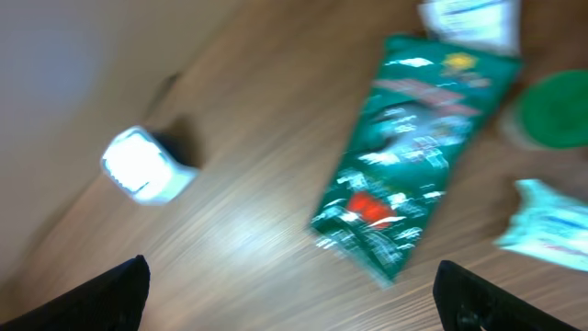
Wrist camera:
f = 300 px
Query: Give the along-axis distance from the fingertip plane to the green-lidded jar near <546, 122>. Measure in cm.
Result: 18 centimeters along the approach axis.
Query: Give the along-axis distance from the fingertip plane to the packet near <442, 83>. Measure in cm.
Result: 28 centimeters along the approach axis.
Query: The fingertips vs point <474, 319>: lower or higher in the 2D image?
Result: The fingertips are higher in the 2D image.
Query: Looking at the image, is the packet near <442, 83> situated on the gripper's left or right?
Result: Confirmed: right.
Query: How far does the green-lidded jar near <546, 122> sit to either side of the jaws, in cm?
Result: About 22 centimeters right, I think.
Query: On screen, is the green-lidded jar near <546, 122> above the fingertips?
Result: Yes.
